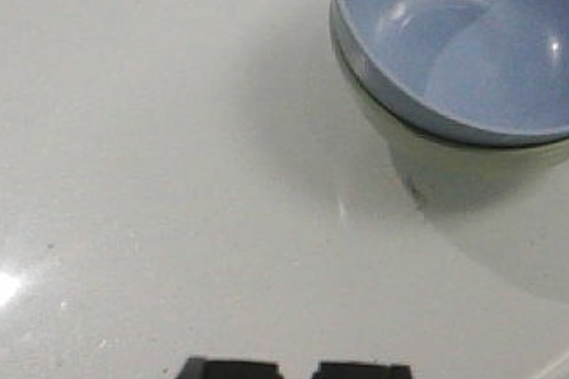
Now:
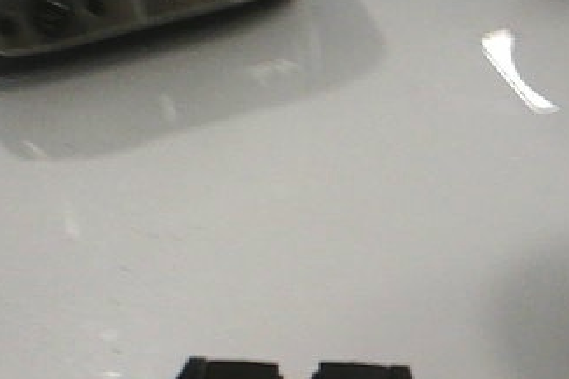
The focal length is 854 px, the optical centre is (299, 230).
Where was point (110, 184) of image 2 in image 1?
out of view
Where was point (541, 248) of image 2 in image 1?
[279, 17]
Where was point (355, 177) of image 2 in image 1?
out of view
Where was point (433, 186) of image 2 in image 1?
out of view
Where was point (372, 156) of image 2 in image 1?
out of view
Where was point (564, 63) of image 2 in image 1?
out of view
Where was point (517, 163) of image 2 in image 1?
out of view
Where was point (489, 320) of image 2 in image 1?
[235, 108]
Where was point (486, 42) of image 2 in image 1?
out of view
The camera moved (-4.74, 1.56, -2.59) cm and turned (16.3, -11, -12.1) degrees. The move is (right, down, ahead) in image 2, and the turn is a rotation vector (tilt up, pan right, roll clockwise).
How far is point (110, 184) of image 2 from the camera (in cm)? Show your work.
In image 1: out of view, so can't triangulate
Depth ~ 52.8 cm
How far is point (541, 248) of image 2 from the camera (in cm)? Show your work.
In image 1: (279, 17)
Lens distortion: small
With the camera's turn undone = (279, 17) rotated by (-16.3, 11, 12.1) degrees = (462, 280)
Disparity in x = 462 - 541 = -79 px
Pixels from centre = 462 - 299 = 163 px
Depth = (focal length * move right - pixels from centre * move ahead) / disparity = (854 * (-4.74) - 163 * (-2.59)) / (-79) = (-4047.96 - (-422.17)) / (-79) = -3625.79 / (-79) = 45.9 cm
